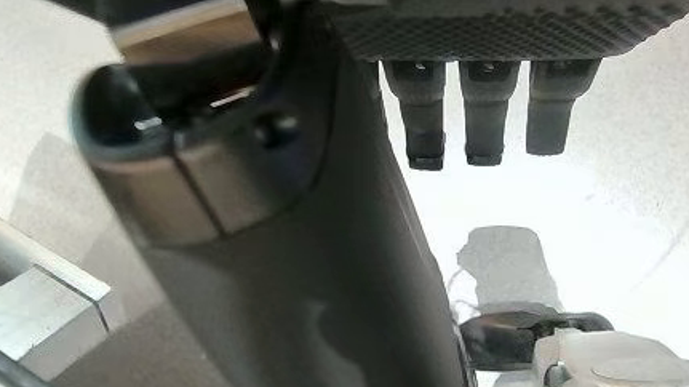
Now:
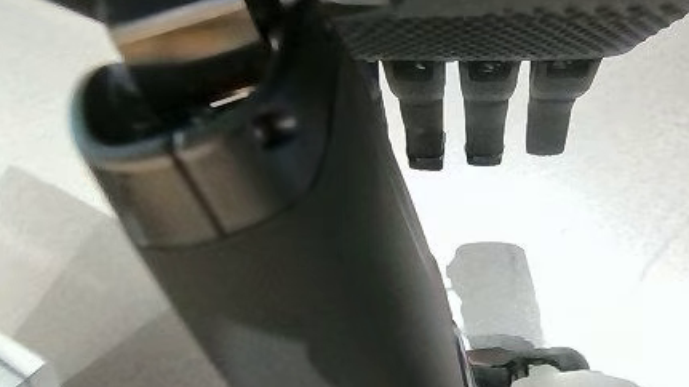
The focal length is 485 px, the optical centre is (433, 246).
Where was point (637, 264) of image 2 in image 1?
[665, 229]
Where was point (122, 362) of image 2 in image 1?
[160, 322]
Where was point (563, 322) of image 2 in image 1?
[589, 286]
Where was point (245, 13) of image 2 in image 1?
on the gripper
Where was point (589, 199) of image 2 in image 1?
[617, 163]
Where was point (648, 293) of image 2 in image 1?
[676, 258]
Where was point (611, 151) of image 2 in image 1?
[641, 114]
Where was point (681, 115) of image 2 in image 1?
out of view
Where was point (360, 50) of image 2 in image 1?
on the gripper
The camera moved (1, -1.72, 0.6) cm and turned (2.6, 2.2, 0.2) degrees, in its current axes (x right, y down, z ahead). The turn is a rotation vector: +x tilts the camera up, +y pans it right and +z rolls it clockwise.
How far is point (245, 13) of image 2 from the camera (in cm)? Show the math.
Same point in image 1: it moves with the camera, so can't triangulate
Depth ≈ 5.1 cm
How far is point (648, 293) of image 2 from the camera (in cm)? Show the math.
Same point in image 1: (676, 258)
Lens distortion: small
Corrected for the turn = (676, 258) rotated by (-2.6, -2.2, -0.2) degrees = (654, 279)
Parallax in y = 279 − 293 = -14 px
Pixels from centre = 279 − 246 = 33 px
Depth = (focal length × move down − pixels from centre × move ahead) / parallax = (485 × (-1.72) − 33 × 0.6) / (-14) = (-834.2 − 19.8) / (-14) = -854 / (-14) = 61.0 cm
